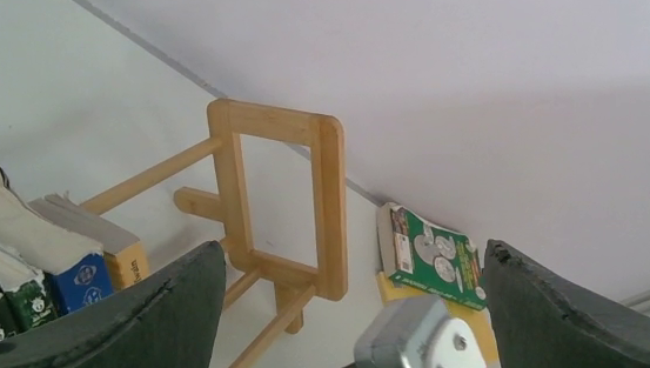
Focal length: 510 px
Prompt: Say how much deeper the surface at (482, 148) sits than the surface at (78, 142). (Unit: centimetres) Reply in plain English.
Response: Roughly 18.0 cm.

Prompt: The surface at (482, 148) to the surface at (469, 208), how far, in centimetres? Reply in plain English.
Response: approx 13.4 cm

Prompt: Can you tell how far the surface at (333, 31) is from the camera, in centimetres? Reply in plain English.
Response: 65.5 cm.

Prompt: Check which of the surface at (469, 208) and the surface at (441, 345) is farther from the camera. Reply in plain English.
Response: The more distant is the surface at (469, 208).

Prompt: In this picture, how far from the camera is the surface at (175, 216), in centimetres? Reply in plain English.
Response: Somewhere near 59.1 cm.

